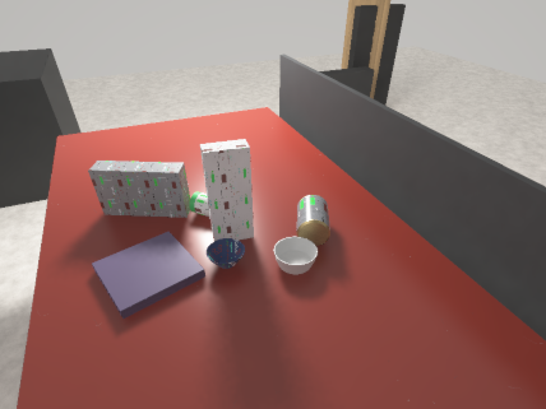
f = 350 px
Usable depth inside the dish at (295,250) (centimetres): 3.1 cm
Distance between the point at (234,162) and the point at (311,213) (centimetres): 20.4 cm
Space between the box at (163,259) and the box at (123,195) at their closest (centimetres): 8.4 cm
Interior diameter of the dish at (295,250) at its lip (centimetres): 8.7 cm
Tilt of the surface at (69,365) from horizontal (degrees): 0 degrees
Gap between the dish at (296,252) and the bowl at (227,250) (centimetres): 6.0 cm
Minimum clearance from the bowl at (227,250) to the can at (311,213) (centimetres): 12.1 cm
